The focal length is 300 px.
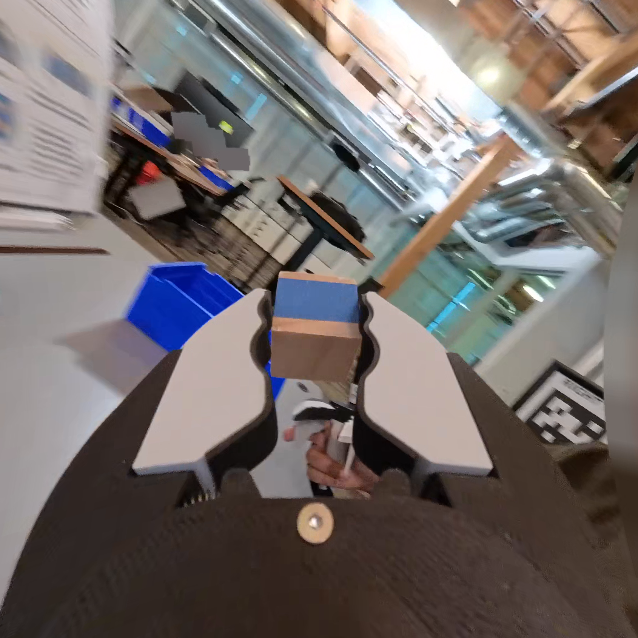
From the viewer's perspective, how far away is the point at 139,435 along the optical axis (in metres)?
0.068

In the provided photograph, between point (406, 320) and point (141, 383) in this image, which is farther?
point (406, 320)

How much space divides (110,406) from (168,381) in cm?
34.8

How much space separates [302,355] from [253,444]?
7.0 centimetres

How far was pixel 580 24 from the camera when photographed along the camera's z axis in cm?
223.4

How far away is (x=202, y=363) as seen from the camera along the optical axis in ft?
0.288

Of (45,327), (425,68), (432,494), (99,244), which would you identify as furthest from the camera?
(425,68)

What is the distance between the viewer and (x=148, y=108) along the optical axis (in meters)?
2.342

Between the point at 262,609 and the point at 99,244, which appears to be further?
the point at 99,244

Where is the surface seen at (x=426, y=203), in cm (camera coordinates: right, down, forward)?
(155.2, -166.6, 437.4)

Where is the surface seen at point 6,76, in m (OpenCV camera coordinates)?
(-0.244, -0.189, 0.237)

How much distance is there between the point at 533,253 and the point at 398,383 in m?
4.530

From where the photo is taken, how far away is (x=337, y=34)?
3.906 metres

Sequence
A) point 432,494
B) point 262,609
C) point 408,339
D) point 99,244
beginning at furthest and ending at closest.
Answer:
1. point 99,244
2. point 408,339
3. point 432,494
4. point 262,609

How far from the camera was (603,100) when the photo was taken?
2515 mm

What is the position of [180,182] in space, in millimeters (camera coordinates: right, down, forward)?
(-1509, -1479, 3302)

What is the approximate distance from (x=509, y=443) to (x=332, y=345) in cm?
7.7

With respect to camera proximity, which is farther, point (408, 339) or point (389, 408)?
point (408, 339)

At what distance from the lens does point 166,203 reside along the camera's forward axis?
3024 mm

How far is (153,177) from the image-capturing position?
3860 mm

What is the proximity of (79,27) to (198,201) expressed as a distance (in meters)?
3.498

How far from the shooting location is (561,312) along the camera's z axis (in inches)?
112.04

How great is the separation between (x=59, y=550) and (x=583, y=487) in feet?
1.651
